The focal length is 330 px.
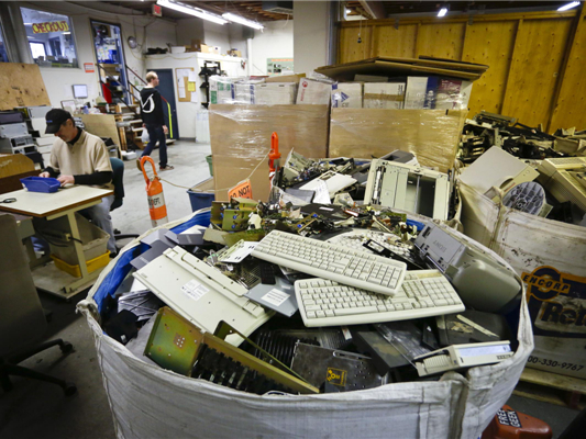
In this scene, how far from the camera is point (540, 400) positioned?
145 centimetres

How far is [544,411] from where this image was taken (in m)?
1.41

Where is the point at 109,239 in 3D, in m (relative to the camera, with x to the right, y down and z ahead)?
(-1.39, 0.15, 2.44)

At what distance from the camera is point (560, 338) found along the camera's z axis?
1.37 meters

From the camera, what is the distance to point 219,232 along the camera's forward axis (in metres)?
1.22

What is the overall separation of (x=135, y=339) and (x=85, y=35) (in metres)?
7.07

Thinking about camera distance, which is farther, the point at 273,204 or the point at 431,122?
the point at 431,122

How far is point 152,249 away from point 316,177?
3.40ft

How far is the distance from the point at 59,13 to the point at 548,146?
719 centimetres

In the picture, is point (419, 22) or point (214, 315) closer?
point (214, 315)

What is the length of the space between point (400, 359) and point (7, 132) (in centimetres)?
564

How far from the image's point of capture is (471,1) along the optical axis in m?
4.60

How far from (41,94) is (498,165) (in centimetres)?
629

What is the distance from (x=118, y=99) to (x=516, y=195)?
284 inches

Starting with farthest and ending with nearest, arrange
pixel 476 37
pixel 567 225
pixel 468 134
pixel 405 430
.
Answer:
1. pixel 476 37
2. pixel 468 134
3. pixel 567 225
4. pixel 405 430

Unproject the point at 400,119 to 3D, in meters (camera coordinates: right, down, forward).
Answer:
(0.70, -0.66, 2.16)

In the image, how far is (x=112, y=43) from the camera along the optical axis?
21.5 feet

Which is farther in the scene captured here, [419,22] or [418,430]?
[419,22]

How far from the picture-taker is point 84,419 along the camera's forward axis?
138 centimetres

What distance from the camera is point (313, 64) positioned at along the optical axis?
386cm

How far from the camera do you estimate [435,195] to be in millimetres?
1600

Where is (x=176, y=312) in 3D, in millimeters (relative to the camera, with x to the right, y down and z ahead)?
(-290, 230, 803)

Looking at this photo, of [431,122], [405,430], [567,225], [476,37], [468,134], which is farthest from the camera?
[476,37]
